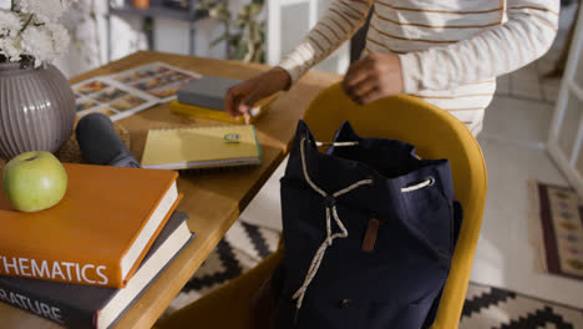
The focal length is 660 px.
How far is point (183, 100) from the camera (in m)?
1.303
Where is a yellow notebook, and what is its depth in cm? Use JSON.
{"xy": [202, 147], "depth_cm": 111.4}
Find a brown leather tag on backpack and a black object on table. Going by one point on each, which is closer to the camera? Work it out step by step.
Brown leather tag on backpack: pixel (370, 236), depth: about 92.8 cm
Black object on table: pixel (102, 142), depth: about 105.1 cm
Depths: 92.8 < 105.1
Answer: brown leather tag on backpack
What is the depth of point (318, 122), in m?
1.189
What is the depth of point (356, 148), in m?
1.058
